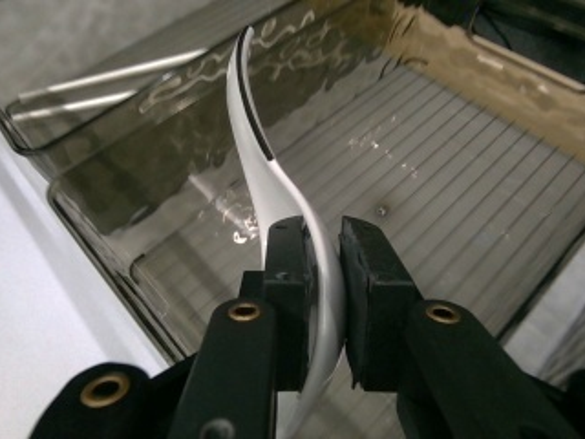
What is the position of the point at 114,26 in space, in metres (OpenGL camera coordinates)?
(-0.140, 0.151, -0.305)

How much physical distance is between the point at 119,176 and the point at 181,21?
20.4cm

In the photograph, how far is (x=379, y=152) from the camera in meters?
0.252

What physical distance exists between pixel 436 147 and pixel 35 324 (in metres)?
0.251

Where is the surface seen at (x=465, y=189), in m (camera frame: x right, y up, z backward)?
(0.101, 0.018, -0.235)

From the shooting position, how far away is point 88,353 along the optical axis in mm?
192

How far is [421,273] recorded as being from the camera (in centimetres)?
20.8

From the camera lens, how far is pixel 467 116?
0.267 m

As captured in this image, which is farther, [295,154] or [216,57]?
[295,154]

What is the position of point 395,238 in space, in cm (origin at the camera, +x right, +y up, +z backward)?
(5.6, -1.1, -21.9)

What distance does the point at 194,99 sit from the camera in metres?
0.199

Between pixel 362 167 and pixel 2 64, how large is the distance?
10.07 inches

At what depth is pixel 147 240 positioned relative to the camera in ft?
0.735

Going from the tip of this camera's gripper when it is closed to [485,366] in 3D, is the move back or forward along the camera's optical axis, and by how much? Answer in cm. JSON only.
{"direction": "back", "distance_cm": 5.6}

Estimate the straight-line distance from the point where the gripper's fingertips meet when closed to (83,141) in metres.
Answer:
0.119

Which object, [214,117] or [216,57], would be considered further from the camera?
[214,117]

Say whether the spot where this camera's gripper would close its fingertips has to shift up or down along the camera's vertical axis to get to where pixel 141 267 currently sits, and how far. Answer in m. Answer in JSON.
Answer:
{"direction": "down", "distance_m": 0.020}

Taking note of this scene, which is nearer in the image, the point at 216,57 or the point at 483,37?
the point at 216,57

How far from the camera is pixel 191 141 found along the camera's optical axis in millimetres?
218

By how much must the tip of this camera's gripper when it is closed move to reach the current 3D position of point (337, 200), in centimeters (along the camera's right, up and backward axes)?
(2.0, 1.8, -12.1)

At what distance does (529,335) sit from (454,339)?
16.0 cm

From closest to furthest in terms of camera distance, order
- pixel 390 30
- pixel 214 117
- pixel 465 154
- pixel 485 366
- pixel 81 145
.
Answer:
pixel 485 366 < pixel 81 145 < pixel 214 117 < pixel 465 154 < pixel 390 30

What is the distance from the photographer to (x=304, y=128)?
10.38 inches

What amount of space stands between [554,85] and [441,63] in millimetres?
72

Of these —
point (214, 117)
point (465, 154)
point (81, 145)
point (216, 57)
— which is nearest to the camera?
point (81, 145)

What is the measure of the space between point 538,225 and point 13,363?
0.282 m

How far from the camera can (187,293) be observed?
207 mm
